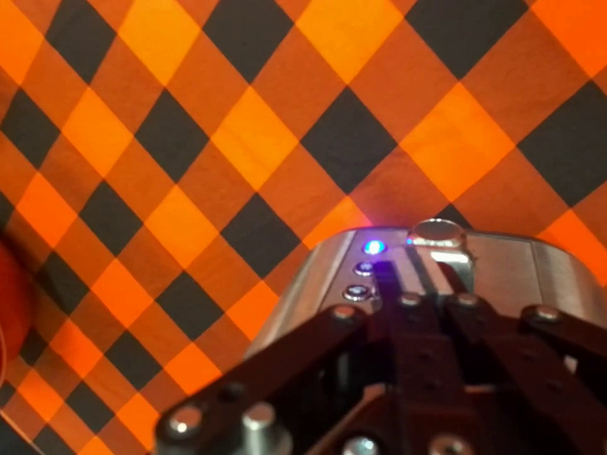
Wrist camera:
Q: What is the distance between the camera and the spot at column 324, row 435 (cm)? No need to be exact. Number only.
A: 11
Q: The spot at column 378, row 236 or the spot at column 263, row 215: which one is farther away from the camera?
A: spot at column 263, row 215
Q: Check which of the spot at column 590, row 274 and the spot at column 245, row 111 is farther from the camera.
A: spot at column 245, row 111
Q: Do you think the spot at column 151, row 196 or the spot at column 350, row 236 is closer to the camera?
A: spot at column 350, row 236
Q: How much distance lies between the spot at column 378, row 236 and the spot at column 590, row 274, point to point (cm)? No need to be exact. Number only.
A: 9
